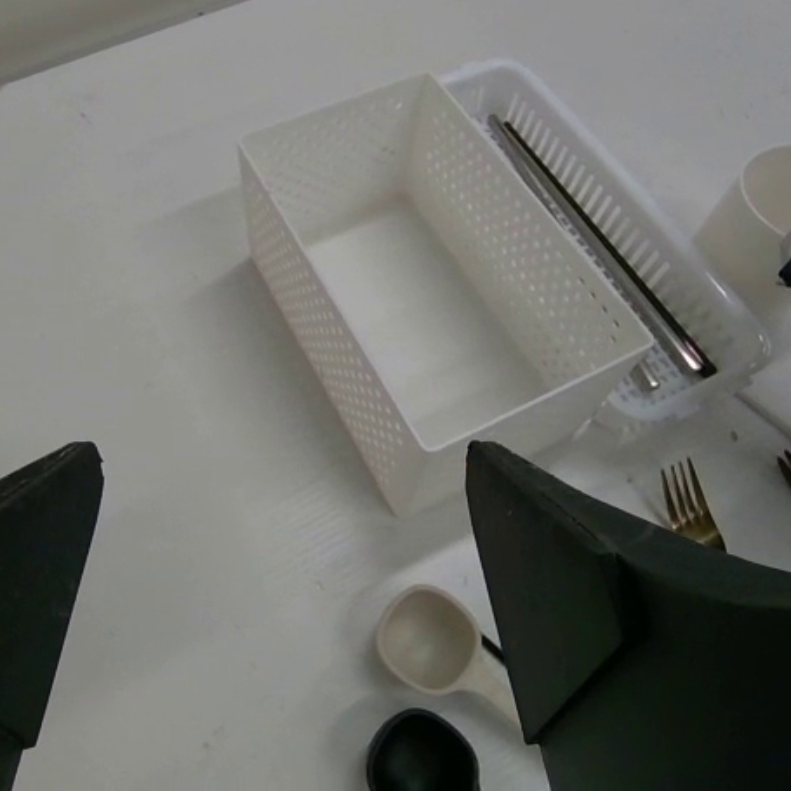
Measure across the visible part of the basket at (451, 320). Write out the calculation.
Physical size ≈ 14.7 cm
Edge pixels: (302, 345), (545, 210)
Size in the image = sqrt((545 - 302)^2 + (345 - 210)^2) = 278 px
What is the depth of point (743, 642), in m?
0.054
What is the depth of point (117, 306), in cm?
42.4
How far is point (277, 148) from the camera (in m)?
0.366
